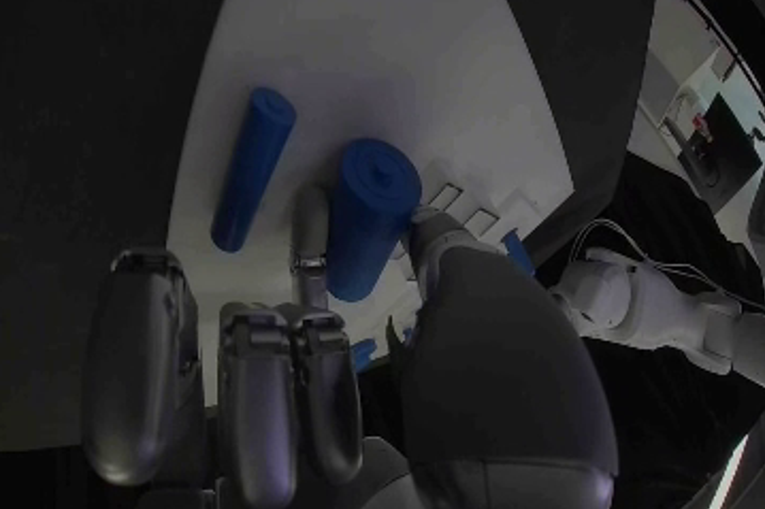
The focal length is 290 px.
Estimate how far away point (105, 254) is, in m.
0.093
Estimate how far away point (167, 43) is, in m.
0.056
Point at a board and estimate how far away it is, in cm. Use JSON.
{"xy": [391, 1], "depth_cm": 7.1}
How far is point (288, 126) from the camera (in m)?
0.074
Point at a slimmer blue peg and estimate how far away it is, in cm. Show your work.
Pixel: (250, 162)
Edges: (227, 253), (277, 92)
Size in pixels = √((277 − 227)² + (253 − 92)²) = 169 px
Actual size ≈ 4.9 cm
Depth = focal length × actual size / size in pixels = 290 × 4.9 / 169 = 8.4 cm
